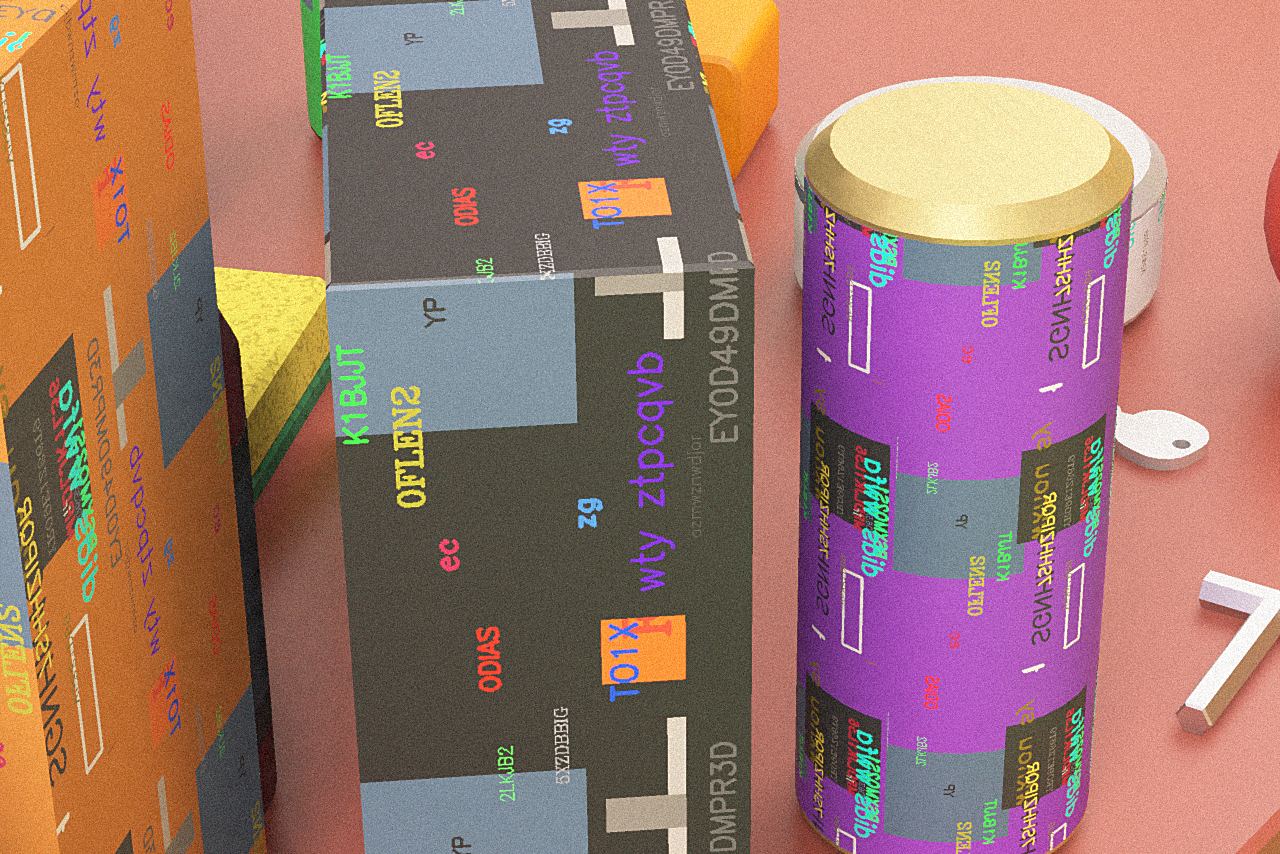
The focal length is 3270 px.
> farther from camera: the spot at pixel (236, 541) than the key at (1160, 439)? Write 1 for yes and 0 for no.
0
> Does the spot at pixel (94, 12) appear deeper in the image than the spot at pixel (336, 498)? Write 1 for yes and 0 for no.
0
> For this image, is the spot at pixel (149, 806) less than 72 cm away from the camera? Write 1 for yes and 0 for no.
1
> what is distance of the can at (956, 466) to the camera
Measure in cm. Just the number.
52.7
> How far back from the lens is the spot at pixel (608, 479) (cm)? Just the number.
46.1
